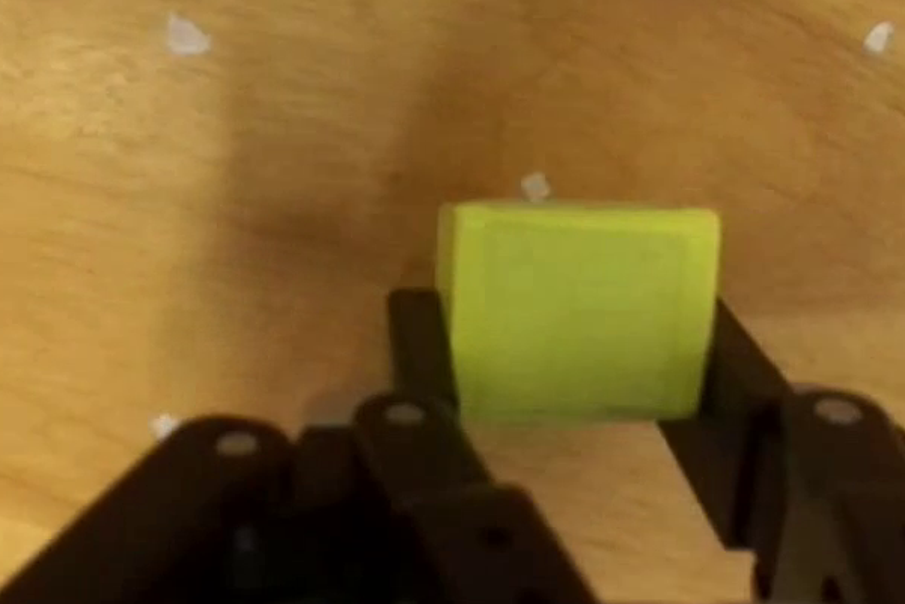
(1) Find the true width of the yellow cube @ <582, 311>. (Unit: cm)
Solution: That'd be about 3.7 cm.
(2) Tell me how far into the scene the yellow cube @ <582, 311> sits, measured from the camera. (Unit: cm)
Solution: Around 15.0 cm.
